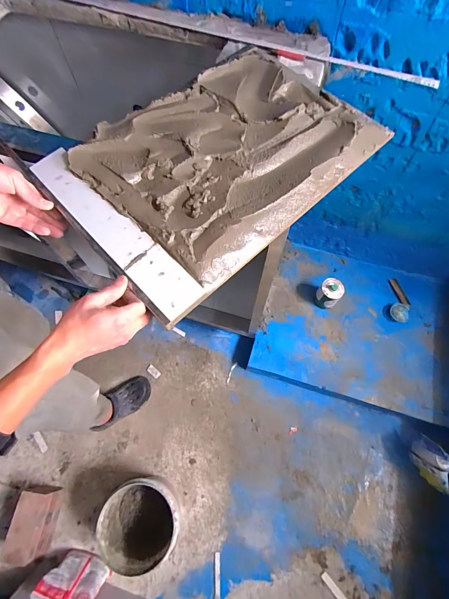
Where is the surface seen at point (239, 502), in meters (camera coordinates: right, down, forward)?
(0.059, 0.773, 1.148)

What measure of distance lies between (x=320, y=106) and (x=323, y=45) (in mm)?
297

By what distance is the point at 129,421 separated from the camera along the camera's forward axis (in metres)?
1.24

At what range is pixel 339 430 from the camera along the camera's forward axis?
124.9 centimetres

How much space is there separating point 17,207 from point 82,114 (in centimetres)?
108.2

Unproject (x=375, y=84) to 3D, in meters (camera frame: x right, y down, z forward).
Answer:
(0.399, -0.566, 0.795)

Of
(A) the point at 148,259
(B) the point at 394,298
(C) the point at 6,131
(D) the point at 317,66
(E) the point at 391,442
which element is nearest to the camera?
(A) the point at 148,259

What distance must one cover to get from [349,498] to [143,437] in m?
0.83

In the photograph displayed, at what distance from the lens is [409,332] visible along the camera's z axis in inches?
51.01

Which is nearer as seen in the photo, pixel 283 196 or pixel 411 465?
pixel 283 196

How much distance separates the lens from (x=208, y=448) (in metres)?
1.22

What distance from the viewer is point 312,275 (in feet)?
4.69

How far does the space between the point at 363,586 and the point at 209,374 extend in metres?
0.92

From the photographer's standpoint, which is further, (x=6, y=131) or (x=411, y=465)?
(x=411, y=465)

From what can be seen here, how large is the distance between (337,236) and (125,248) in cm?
111.0

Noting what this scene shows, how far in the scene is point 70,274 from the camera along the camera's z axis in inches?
50.84

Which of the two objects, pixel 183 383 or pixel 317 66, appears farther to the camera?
pixel 183 383

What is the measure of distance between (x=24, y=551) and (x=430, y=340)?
5.417 feet

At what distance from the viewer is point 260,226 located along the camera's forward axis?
492 millimetres

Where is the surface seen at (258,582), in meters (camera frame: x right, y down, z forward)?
(0.118, 0.980, 1.045)

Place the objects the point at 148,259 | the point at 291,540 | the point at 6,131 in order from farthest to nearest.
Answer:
the point at 291,540, the point at 6,131, the point at 148,259

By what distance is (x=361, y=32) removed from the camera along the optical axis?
714 mm

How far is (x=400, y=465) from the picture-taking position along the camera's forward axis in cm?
117.6
